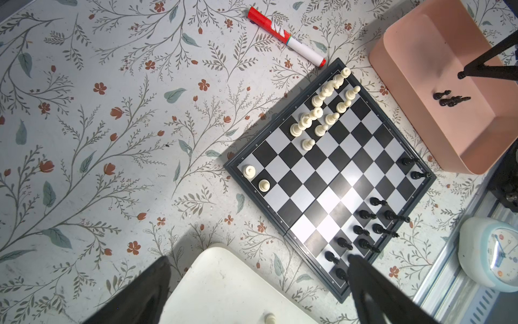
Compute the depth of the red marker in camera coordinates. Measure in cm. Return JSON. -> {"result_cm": 29.0}
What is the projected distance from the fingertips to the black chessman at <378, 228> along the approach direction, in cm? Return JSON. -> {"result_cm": 13.8}
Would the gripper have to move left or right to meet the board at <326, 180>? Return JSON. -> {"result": "right"}
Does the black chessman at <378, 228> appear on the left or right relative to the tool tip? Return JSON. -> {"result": "right"}
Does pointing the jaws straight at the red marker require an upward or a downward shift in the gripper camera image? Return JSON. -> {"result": "up"}
